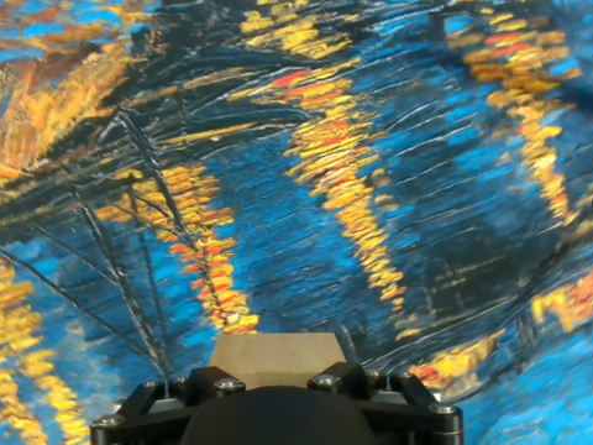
How far into the scene is pixel (x=188, y=67), counting from the camera? -> about 36 centimetres
How far into the scene is pixel (x=148, y=364), counting from the camera? -> about 39 centimetres
How far into the scene is pixel (x=450, y=158), counting from the camera? -> about 40 centimetres
How far into the scene is pixel (x=447, y=223), counting from the camera? -> about 41 centimetres
How far into the scene is pixel (x=408, y=203), counting from the camera? -> about 40 centimetres
How far into the scene is pixel (x=325, y=320), counting from the camera? -> about 41 centimetres
What distance is pixel (x=589, y=141) from the camera at? -> about 42 centimetres
